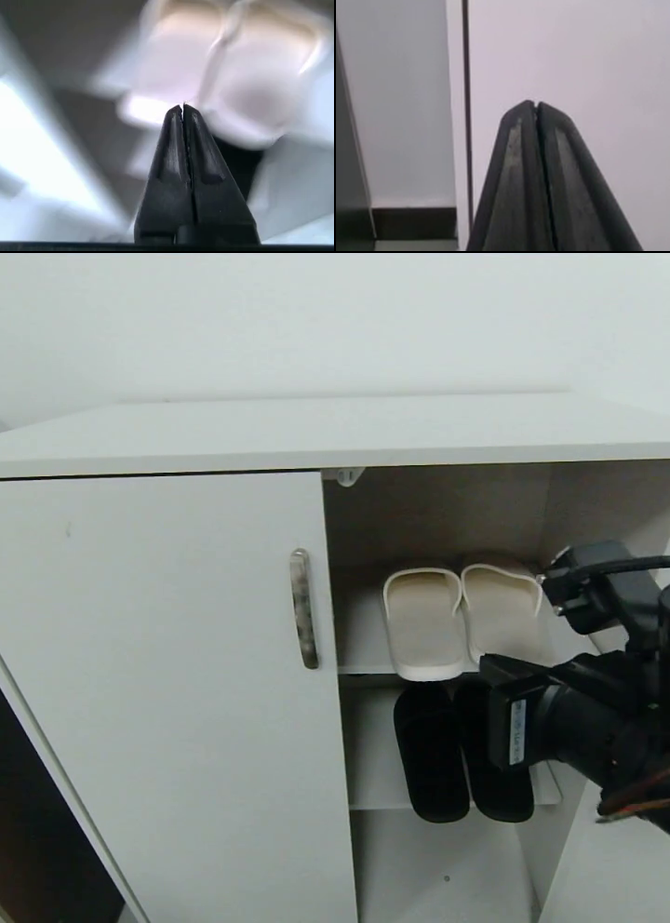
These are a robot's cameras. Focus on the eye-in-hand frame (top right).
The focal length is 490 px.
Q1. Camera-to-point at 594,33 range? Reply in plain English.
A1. Seen from the camera, the point at 594,33 lies at a depth of 28.6 centimeters.

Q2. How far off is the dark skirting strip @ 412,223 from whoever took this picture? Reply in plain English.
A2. The distance from the camera to the dark skirting strip @ 412,223 comes out to 74.4 centimeters.

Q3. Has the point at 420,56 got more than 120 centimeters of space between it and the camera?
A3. No

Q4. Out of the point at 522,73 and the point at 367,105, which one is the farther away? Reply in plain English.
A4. Between the point at 522,73 and the point at 367,105, the more distant from the lens is the point at 367,105.

